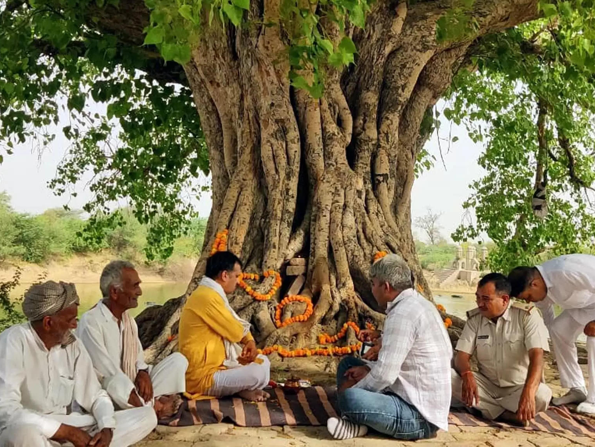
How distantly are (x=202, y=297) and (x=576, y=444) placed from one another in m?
2.52

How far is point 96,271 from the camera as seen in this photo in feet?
80.1

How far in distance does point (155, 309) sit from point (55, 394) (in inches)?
195

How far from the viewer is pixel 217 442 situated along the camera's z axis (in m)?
3.84

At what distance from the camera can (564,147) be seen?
1045 cm

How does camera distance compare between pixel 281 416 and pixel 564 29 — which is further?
pixel 564 29

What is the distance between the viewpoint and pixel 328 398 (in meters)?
4.74

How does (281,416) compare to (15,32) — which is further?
(15,32)

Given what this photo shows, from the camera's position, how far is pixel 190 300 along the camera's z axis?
4.54 metres

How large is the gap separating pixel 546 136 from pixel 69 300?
9028mm

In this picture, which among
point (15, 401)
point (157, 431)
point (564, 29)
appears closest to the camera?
point (15, 401)

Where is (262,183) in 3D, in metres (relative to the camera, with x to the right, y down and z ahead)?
(-0.36, -0.41, 6.85)

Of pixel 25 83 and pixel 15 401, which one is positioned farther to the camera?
pixel 25 83

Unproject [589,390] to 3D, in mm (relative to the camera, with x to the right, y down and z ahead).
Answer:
(2097, 1197, 4798)

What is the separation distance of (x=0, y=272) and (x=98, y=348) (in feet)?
71.5

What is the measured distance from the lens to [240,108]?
267 inches

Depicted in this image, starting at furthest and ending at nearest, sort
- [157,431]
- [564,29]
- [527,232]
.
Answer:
[527,232] > [564,29] > [157,431]

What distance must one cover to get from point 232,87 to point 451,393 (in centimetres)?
377

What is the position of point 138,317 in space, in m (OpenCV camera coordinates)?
(-1.89, 1.12, 7.92)

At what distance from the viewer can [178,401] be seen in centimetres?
425

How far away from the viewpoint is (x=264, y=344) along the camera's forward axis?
5918 millimetres

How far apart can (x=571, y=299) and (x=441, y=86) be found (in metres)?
3.60

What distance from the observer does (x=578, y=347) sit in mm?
7312
